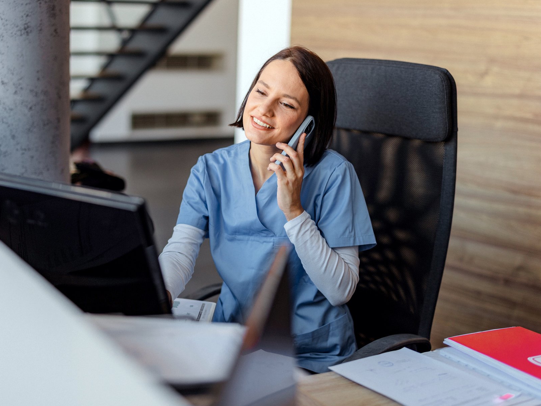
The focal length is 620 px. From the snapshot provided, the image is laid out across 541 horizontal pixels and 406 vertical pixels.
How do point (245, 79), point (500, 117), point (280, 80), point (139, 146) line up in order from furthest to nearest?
point (139, 146)
point (245, 79)
point (500, 117)
point (280, 80)

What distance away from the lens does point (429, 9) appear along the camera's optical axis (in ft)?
7.49

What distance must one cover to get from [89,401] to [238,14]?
7.64m

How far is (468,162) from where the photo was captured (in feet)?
7.19

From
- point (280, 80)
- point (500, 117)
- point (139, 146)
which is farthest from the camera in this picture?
point (139, 146)

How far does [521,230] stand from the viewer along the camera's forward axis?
208cm

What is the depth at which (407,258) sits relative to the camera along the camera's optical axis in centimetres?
155

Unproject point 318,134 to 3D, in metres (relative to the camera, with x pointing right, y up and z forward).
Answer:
(0.11, 0.16, 1.47)

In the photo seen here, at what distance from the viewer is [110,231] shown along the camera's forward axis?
73 centimetres

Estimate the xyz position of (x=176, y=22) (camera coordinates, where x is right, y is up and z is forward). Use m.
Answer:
(-0.76, 1.46, 4.99)

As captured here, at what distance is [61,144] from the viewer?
1.74m

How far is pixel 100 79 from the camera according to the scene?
5435mm

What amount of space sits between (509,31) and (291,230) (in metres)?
1.19

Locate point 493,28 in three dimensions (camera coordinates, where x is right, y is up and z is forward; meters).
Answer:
(0.74, 0.58, 2.10)

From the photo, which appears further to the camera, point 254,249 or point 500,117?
point 500,117

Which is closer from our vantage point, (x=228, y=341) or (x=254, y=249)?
(x=228, y=341)

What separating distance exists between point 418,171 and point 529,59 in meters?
0.75

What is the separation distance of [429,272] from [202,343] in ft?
3.33

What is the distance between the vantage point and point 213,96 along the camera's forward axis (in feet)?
26.1

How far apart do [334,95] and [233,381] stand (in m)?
1.07

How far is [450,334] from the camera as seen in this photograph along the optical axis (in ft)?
7.66

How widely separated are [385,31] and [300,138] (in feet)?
3.92

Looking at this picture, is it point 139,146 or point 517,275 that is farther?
point 139,146
